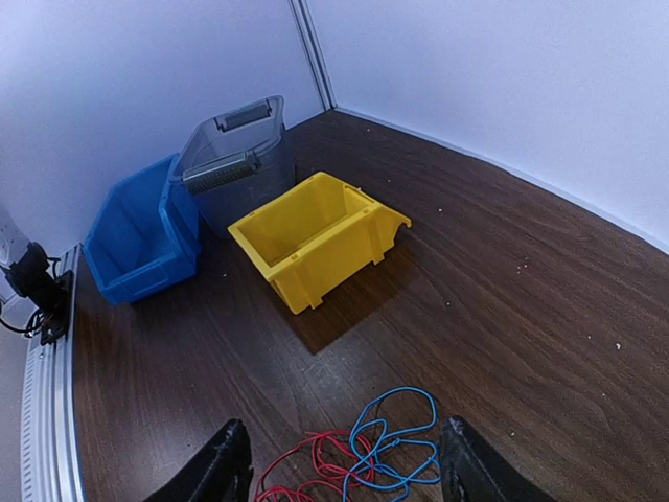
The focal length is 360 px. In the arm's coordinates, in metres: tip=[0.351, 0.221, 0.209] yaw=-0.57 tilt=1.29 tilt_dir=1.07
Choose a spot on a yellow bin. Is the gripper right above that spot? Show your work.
Yellow bin: pixel (300, 264)
Where the gripper would land: below the image
Gap right in the image ≈ -0.071 m
Gap up in the image ≈ 0.220 m
Image right, in the arm's axes = (cos(yaw), sin(yaw)) = (cos(-0.57), sin(-0.57)) = (0.842, -0.540)
Image up, in the arm's axes = (-sin(yaw), cos(yaw)) = (0.540, 0.842)
Move = gap right · image right + gap up · image up = -0.071 · (0.842, -0.540) + 0.220 · (0.540, 0.842) = (0.059, 0.224) m
Goal = tip + move = (0.351, 0.221) + (0.059, 0.224) = (0.410, 0.445) m
Length of the move = √(0.059² + 0.224²) = 0.232 m
Lined up (within 0.02 m)? 0.232 ≥ 0.02, so no
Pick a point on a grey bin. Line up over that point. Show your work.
Grey bin: pixel (237, 161)
Where the gripper would land: below the image
Gap right in the image ≈ -0.142 m
Gap up in the image ≈ 0.352 m
Image right, in the arm's axes = (cos(yaw), sin(yaw)) = (cos(-0.57), sin(-0.57)) = (0.842, -0.540)
Image up, in the arm's axes = (-sin(yaw), cos(yaw)) = (0.540, 0.842)
Move = gap right · image right + gap up · image up = -0.142 · (0.842, -0.540) + 0.352 · (0.540, 0.842) = (0.071, 0.373) m
Goal = tip + move = (0.351, 0.221) + (0.071, 0.373) = (0.422, 0.594) m
Length of the move = √(0.071² + 0.373²) = 0.380 m
Already lined up (within 0.02 m)? 0.380 ≥ 0.02, so no
